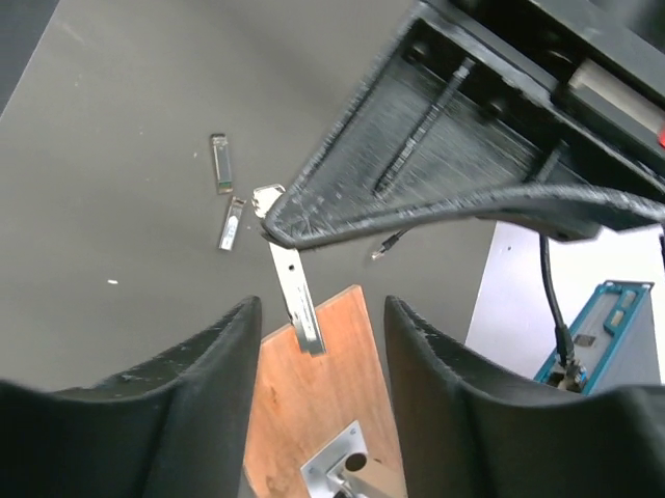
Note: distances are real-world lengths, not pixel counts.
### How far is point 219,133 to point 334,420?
Roughly 37.5 centimeters.

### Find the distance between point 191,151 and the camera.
Estimated at 39.6 centimeters.

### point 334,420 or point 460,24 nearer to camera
Point 460,24, I think.

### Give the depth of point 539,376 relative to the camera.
It's about 32.4 centimeters away.

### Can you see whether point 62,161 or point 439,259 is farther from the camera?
Point 439,259 is deeper.

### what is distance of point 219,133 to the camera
Looks like 41.2 centimeters.

